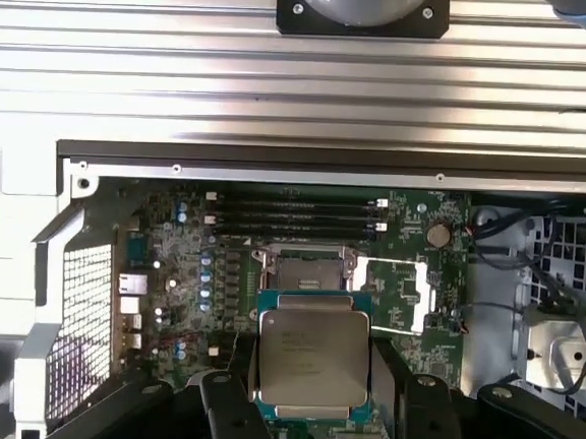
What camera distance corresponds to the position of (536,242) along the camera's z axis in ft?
1.23

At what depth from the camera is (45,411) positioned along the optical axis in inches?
8.41

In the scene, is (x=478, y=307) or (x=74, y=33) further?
(x=478, y=307)

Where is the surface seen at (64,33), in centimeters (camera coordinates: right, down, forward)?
(-12.5, -10.2, 21.7)

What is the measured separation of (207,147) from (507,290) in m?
0.32

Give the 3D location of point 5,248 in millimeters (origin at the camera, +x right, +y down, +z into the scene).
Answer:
(-281, 28, 381)

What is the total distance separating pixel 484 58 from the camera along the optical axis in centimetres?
22.3

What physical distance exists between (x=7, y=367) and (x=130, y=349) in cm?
14.2

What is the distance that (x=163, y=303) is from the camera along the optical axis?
0.36 meters

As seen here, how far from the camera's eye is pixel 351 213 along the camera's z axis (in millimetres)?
362

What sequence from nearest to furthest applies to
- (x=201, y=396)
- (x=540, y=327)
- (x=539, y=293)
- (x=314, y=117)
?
(x=201, y=396) → (x=314, y=117) → (x=540, y=327) → (x=539, y=293)

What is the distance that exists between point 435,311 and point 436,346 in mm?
33

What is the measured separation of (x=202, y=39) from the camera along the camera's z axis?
21.8 centimetres

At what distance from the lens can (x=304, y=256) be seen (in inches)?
14.30

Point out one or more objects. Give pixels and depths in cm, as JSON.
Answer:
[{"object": "cpu", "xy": [314, 359], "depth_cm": 15.7}, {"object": "green motherboard", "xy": [195, 286], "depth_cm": 36.1}]

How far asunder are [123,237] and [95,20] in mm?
177

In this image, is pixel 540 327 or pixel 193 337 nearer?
pixel 540 327

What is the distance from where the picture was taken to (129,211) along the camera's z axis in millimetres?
303
